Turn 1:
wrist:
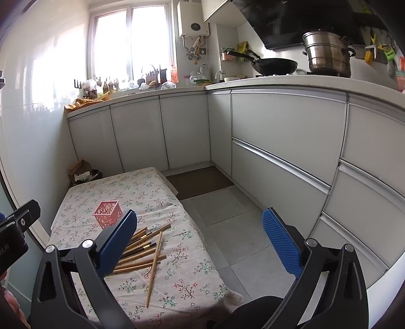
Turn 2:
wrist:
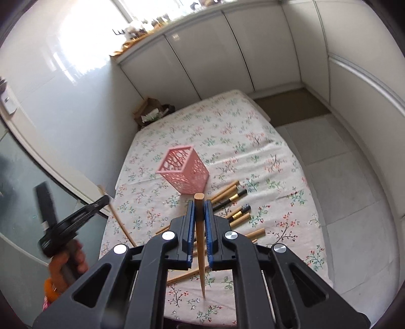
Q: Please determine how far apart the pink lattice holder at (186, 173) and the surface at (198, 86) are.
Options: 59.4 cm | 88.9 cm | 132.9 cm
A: 88.9 cm
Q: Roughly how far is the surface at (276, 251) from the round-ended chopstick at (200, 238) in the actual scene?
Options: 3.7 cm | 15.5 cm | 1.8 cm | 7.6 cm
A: 7.6 cm
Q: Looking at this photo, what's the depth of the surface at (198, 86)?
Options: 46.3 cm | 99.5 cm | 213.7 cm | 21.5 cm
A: 99.5 cm
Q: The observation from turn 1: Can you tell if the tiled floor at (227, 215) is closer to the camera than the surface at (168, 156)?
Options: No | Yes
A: Yes
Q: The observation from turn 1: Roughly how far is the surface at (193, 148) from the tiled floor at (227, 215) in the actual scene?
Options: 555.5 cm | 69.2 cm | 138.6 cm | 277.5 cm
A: 69.2 cm
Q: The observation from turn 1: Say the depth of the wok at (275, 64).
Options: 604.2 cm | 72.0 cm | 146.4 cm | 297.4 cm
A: 72.0 cm
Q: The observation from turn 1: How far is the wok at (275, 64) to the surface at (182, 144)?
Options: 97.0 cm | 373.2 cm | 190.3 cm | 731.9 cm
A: 97.0 cm
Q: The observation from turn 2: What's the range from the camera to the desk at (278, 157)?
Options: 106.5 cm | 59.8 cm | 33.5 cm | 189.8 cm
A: 33.5 cm
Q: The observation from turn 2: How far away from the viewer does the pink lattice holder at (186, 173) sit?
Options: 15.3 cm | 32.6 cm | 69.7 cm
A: 32.6 cm
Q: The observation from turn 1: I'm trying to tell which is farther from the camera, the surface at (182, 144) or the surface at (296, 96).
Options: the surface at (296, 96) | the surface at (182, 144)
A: the surface at (182, 144)
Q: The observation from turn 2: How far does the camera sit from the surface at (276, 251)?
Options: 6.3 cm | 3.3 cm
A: 6.3 cm
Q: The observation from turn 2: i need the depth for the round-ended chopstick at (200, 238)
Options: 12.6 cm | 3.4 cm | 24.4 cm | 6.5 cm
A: 12.6 cm
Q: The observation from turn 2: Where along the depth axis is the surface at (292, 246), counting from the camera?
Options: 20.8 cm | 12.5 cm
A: 20.8 cm
